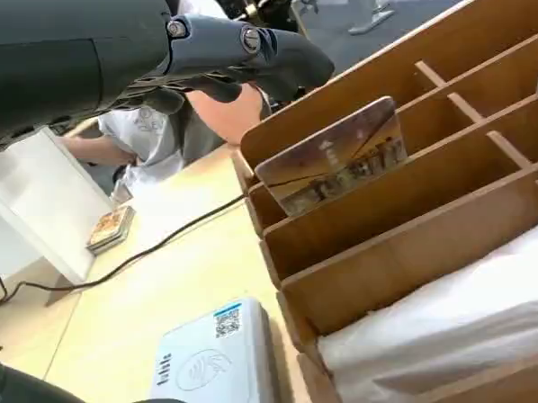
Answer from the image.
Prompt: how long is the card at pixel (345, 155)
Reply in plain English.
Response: close to 5.5 centimeters

